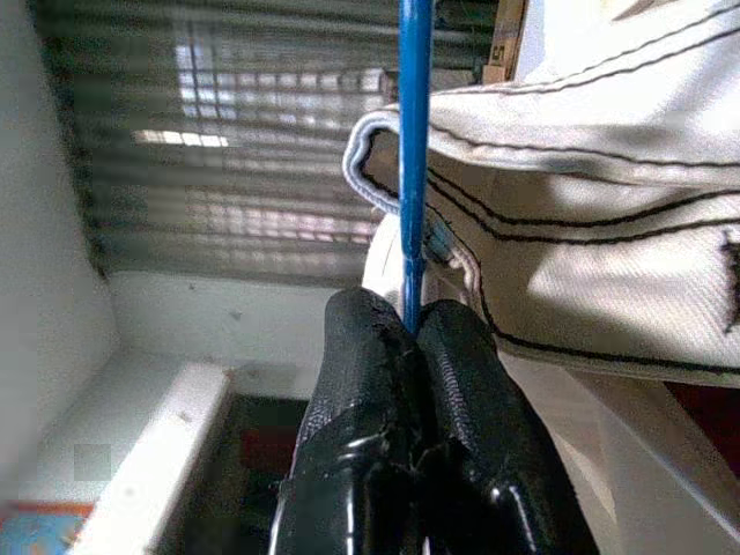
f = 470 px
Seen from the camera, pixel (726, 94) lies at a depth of 95 millimetres.
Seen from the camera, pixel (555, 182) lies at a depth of 104 millimetres.
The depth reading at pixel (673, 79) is 105 millimetres.
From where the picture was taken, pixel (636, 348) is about 88 millimetres away.
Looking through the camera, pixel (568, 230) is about 102 millimetres away.
